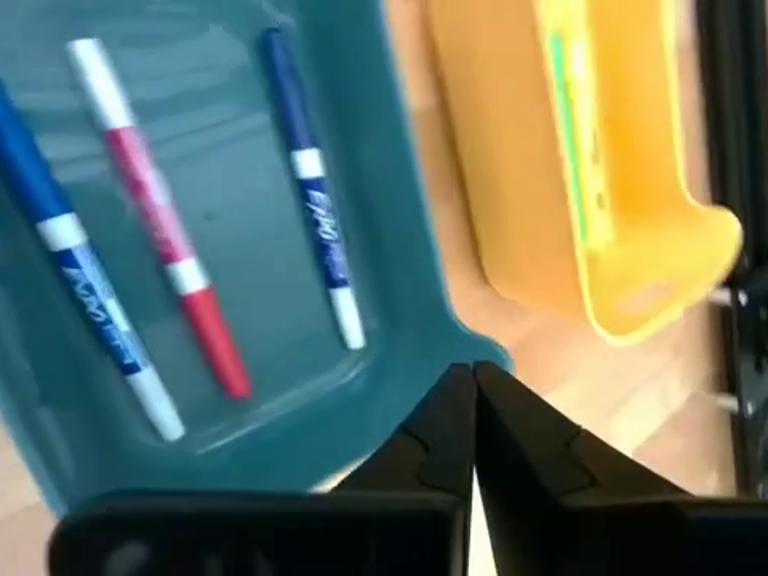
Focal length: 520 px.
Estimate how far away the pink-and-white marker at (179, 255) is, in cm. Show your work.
Actual size ≈ 13.7 cm
Edges: (79, 40), (245, 397)
Size in pixels = √((245 - 79)² + (397 - 40)²) = 394 px
Distance from the camera = focal length × actual size / size in pixels = 520 × 13.7 / 394 = 18.1 cm
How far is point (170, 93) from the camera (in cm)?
18.4
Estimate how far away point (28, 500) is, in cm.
17.6
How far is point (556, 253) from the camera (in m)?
0.222
